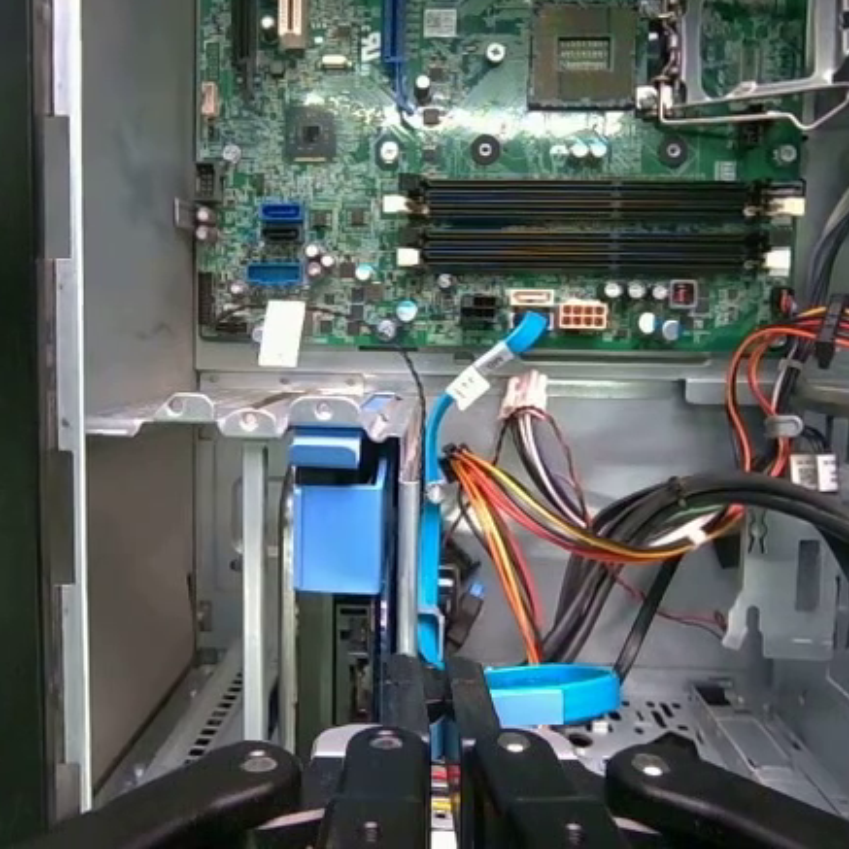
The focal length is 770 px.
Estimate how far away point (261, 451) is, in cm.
18.8
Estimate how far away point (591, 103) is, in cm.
30.8
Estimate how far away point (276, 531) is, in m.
0.197
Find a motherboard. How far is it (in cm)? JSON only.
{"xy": [441, 150], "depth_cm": 31.5}
